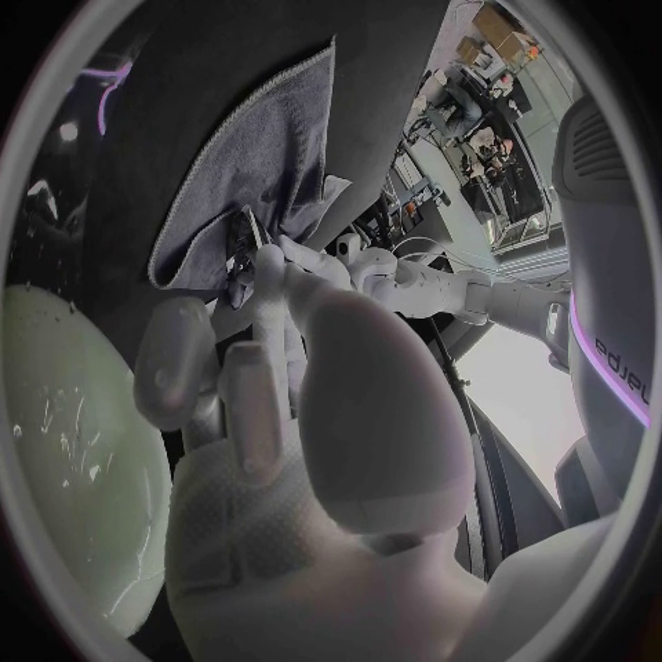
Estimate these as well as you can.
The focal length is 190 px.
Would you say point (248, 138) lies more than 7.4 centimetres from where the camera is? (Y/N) Y.
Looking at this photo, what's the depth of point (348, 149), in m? About 0.211 metres from the camera.
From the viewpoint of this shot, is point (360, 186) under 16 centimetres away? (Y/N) N.
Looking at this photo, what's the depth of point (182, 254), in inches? Looks like 5.7 inches.
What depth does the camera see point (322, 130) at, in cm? About 14.3 centimetres.
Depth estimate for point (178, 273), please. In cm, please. 13.9 centimetres.
